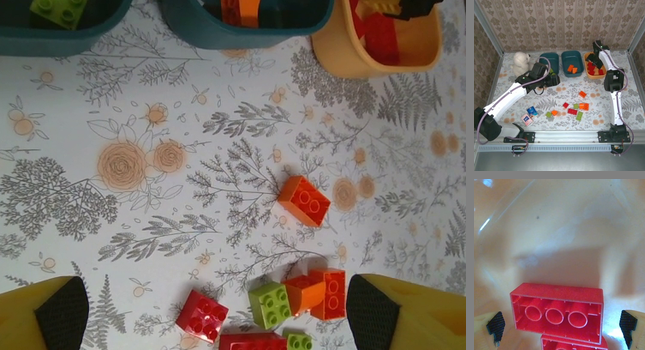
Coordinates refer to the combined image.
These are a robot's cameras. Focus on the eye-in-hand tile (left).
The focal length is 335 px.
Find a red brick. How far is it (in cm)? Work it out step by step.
Location: (201, 315)
Endpoints: (183, 307), (221, 326)
Apparent span = sqrt((221 - 183)^2 + (326 - 307)^2) = 42 px
Actual span ≈ 3.6 cm
Depth = focal length * actual span / apparent span = 335 * 3.6 / 42 = 28.7 cm
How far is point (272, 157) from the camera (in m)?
0.347
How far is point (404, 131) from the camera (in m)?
0.456
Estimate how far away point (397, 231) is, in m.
0.431
